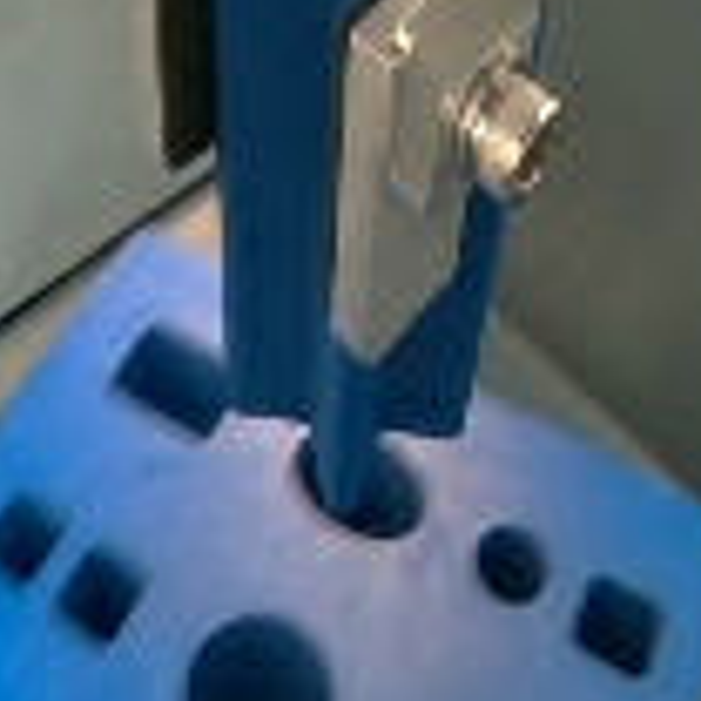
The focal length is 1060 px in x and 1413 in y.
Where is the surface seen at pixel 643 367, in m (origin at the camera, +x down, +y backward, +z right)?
(0.005, -0.402, 0.108)

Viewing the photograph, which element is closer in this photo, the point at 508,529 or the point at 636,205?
the point at 508,529

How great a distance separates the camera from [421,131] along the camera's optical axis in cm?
11.5

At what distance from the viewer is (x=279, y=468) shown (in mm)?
340

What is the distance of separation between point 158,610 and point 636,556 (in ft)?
0.47

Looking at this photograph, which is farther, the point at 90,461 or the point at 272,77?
the point at 90,461

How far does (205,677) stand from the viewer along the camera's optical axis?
31.1 cm

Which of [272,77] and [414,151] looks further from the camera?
[272,77]

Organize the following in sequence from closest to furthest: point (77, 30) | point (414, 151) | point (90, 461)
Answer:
1. point (414, 151)
2. point (90, 461)
3. point (77, 30)

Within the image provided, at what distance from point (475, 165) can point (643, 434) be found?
31.1cm

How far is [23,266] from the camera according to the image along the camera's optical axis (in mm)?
449

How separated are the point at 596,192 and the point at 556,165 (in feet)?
0.06

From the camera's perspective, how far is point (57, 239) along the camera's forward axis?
0.46m

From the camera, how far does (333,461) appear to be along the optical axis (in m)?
0.18

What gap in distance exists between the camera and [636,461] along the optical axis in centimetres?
40.6

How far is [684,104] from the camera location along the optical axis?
1.205 feet

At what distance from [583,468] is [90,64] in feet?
0.87

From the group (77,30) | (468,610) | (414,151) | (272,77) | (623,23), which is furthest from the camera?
(77,30)

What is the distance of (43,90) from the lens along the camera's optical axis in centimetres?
46.2

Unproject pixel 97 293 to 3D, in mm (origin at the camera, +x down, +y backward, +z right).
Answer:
(-16, -385, -94)

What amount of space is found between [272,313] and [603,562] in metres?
0.18

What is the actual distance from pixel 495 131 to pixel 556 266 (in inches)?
12.43

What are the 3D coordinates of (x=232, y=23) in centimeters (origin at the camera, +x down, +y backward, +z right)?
(-3.2, -13.8, -1.6)
